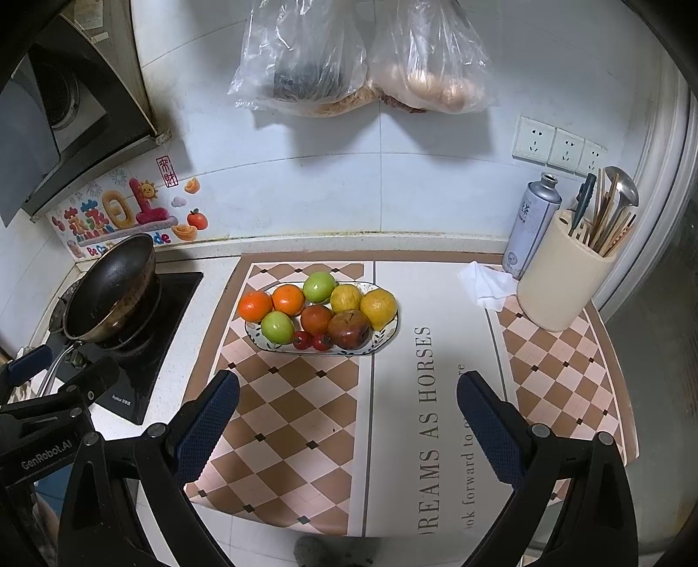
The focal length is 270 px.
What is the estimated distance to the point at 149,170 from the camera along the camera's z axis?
1.481 ft

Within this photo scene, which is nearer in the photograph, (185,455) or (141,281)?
(185,455)

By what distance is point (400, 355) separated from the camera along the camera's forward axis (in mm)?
438

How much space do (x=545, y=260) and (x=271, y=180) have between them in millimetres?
547

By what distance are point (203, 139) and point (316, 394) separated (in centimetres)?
52.2

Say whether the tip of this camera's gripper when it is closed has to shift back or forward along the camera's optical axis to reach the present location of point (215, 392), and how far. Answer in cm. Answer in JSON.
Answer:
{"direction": "back", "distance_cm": 3.8}

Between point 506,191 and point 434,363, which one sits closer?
point 434,363

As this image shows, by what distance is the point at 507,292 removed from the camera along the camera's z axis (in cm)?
49.5

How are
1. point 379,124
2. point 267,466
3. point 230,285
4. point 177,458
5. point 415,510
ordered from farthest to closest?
point 230,285, point 379,124, point 267,466, point 415,510, point 177,458

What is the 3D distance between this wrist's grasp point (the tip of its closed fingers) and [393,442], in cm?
28.4

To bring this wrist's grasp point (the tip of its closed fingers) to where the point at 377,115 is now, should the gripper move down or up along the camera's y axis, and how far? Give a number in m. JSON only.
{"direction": "up", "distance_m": 0.346}

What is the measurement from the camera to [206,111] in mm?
367

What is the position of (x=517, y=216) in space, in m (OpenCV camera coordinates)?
(0.356, -0.168, 0.469)

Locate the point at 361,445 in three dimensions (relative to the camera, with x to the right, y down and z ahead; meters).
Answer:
(0.020, 0.213, 0.346)

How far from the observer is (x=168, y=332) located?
490 millimetres

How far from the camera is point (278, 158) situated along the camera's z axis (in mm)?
456

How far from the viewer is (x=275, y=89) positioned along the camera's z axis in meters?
0.26

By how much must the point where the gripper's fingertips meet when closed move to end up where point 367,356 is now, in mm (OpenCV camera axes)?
(32, 63, 312)

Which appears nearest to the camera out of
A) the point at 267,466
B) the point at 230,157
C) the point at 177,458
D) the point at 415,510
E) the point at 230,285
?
the point at 177,458

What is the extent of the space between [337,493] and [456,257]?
1.734 ft

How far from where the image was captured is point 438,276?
54.7 cm

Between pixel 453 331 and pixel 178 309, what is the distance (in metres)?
0.58

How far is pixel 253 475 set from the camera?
1.041 feet

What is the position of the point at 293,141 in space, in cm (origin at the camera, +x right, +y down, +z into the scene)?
(-9.9, -28.4, 42.9)

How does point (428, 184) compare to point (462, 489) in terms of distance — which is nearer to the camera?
point (462, 489)

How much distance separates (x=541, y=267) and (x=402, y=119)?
363mm

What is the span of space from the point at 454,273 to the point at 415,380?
262mm
